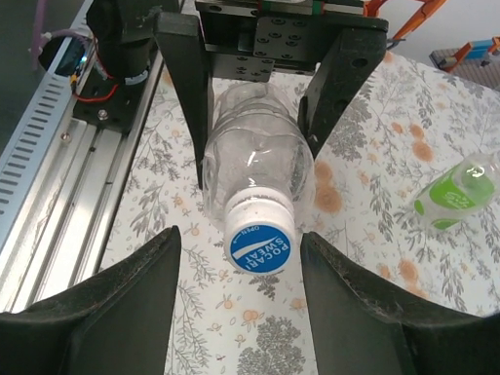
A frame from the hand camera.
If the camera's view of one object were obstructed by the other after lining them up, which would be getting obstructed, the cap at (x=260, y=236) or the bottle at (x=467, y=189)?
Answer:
the bottle
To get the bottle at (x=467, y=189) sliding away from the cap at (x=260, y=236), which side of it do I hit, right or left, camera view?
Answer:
left
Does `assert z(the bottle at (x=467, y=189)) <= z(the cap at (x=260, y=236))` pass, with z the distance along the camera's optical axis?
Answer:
no
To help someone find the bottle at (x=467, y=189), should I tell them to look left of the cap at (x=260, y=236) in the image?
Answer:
no
